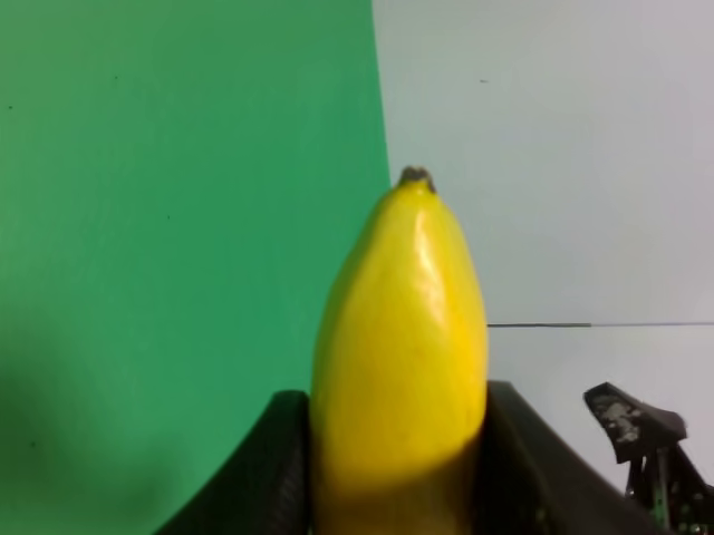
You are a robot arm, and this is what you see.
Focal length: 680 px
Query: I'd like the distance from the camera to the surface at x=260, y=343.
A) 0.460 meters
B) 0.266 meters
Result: A) 0.460 meters
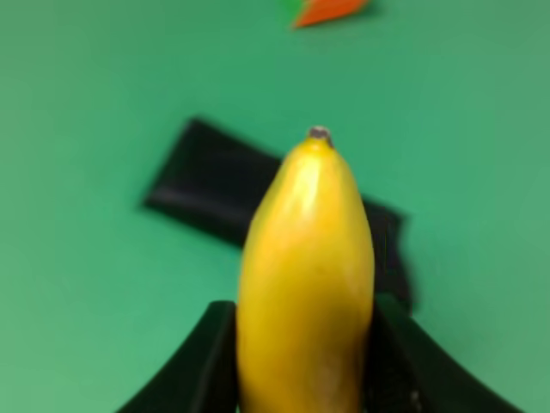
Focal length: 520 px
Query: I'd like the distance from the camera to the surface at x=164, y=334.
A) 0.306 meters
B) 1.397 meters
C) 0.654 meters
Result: A) 0.306 meters
